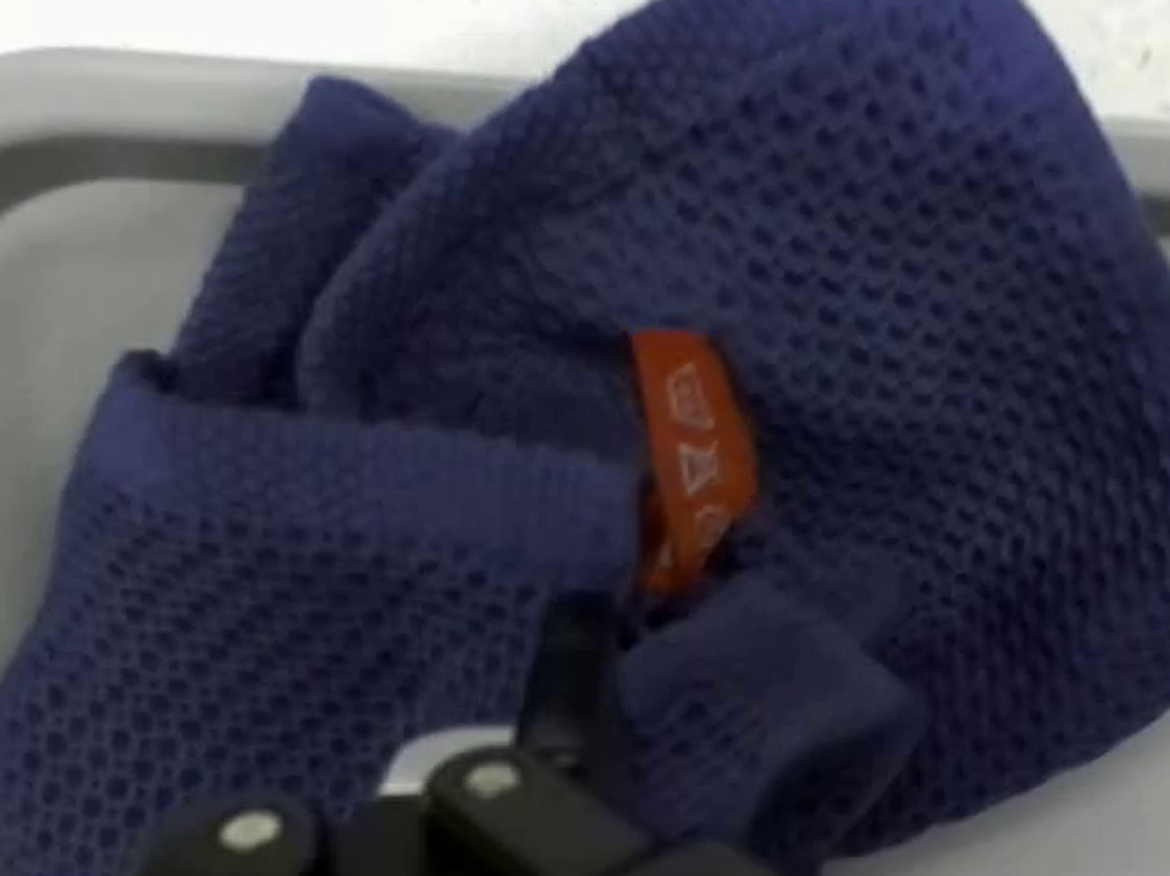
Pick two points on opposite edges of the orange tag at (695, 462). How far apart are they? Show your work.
True size ≈ 3.8 cm
Endpoints: (691, 333), (699, 584)
Apparent size = √((699 − 691)² + (584 − 333)²) = 251 px
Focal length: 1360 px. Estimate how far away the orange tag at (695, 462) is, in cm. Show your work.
Distance = focal length × true size / apparent size = 1360 × 3.8 / 251 = 20.6 cm
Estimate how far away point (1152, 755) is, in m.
0.274
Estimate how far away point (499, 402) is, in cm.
20.7
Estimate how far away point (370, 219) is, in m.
0.196
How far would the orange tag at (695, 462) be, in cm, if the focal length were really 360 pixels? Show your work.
Distance = focal length × true size / apparent size = 360 × 3.8 / 251 = 5.5 cm
